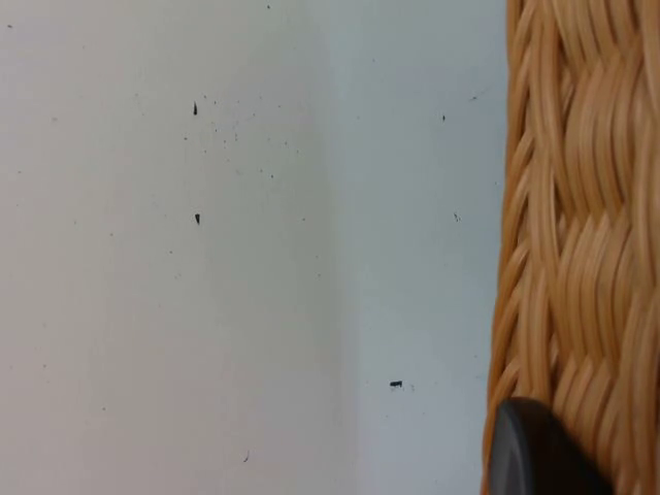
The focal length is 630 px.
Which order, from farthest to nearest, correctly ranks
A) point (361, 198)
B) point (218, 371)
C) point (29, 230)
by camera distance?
point (361, 198) → point (218, 371) → point (29, 230)

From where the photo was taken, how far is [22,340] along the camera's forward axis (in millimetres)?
273

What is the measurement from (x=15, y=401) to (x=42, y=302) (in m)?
0.043

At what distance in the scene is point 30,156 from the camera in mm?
285

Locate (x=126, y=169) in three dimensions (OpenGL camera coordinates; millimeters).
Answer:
(-99, 43, -305)

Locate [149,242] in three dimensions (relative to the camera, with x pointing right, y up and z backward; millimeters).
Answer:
(-89, 8, -306)

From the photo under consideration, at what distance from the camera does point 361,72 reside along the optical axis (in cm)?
38.7

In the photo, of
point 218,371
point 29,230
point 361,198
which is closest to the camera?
point 29,230

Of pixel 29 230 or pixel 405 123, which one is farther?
pixel 405 123

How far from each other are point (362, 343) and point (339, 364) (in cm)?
1.9

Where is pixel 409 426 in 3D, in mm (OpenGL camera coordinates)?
(44, -97, -368)

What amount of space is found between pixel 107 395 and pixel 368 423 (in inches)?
5.58

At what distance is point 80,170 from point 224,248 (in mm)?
76

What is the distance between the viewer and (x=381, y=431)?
0.357 meters

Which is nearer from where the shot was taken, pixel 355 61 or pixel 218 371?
pixel 218 371

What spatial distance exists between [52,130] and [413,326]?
220 mm

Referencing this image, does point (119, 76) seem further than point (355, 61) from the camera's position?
No

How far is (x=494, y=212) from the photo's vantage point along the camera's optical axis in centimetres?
42.6

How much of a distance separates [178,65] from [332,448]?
0.710ft

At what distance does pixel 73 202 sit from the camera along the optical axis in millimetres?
291

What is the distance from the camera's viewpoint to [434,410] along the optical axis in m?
0.379

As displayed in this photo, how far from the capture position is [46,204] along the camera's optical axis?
286 millimetres

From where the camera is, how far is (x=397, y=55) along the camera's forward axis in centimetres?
40.4
